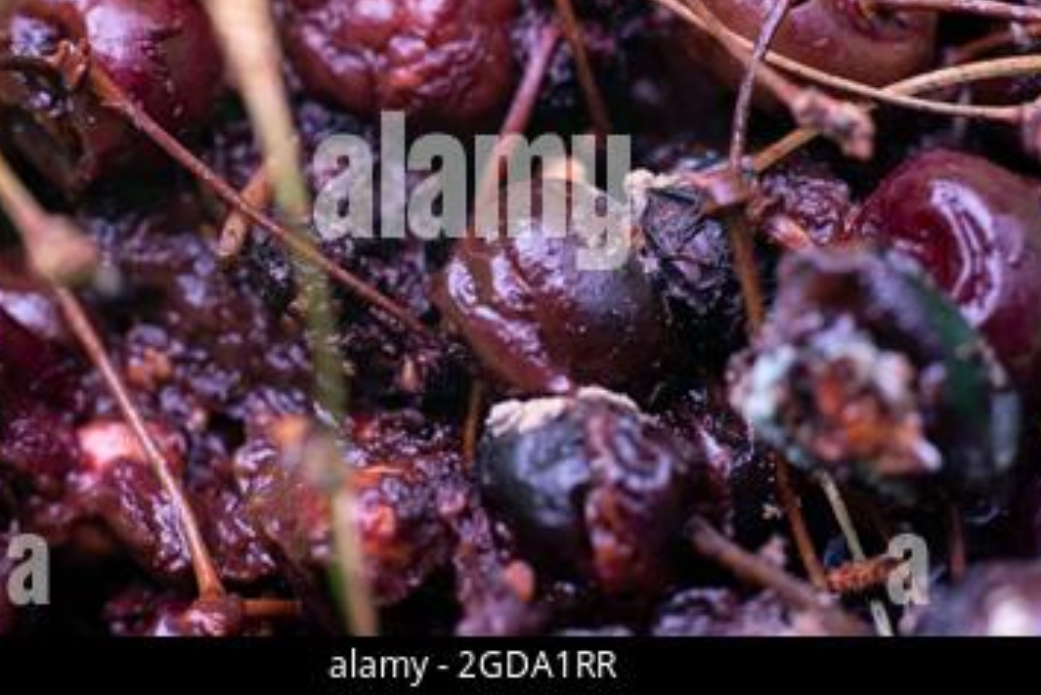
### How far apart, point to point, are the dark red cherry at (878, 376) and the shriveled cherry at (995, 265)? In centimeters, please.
approx. 1.5 centimeters

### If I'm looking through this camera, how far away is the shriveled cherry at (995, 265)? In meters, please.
approx. 0.150 meters

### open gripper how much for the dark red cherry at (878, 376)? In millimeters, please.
approx. 18 millimeters

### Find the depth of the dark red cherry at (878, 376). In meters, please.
approx. 0.140 meters

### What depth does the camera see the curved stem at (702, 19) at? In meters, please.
approx. 0.168 meters

